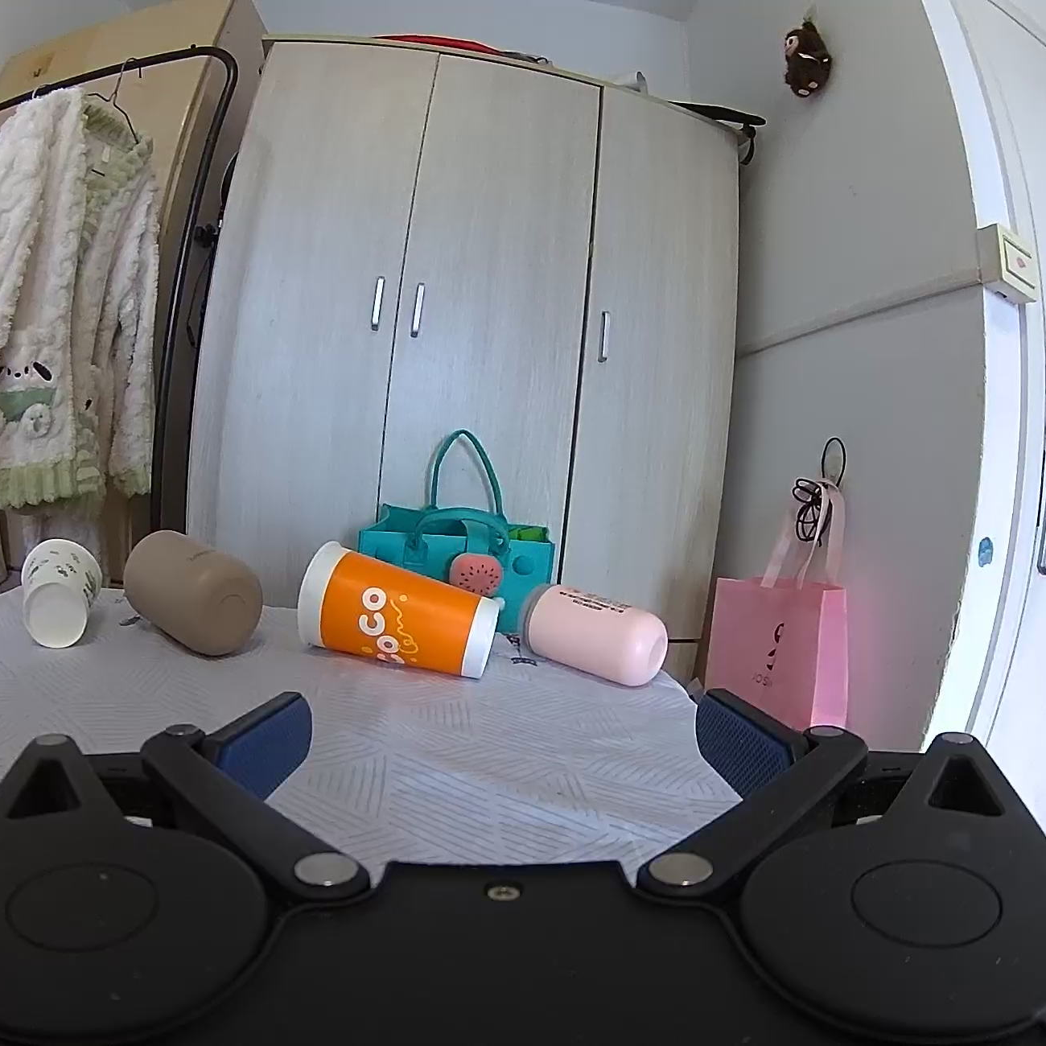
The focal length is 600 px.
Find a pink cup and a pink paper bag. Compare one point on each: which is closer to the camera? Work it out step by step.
Pink cup: pixel (595, 634), depth ≈ 44.7 cm
Pink paper bag: pixel (776, 652), depth ≈ 87.1 cm
Compare the depths: 44.7 < 87.1
Answer: pink cup
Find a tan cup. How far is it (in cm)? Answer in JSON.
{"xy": [193, 592], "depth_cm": 36.8}
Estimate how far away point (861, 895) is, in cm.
4.5
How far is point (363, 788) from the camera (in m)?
0.262
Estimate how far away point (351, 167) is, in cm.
90.3
